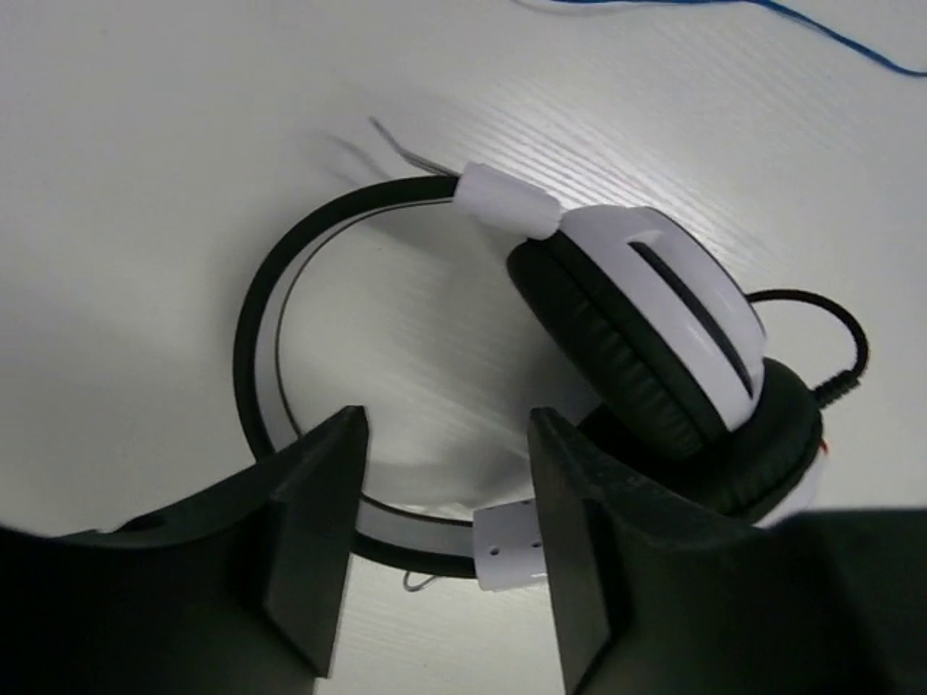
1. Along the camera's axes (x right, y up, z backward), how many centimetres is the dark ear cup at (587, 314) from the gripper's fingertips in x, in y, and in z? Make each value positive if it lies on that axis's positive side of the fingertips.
(4.1, 2.8, -1.7)
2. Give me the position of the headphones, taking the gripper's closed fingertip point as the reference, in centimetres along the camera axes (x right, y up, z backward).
(8.1, -0.3, -2.1)
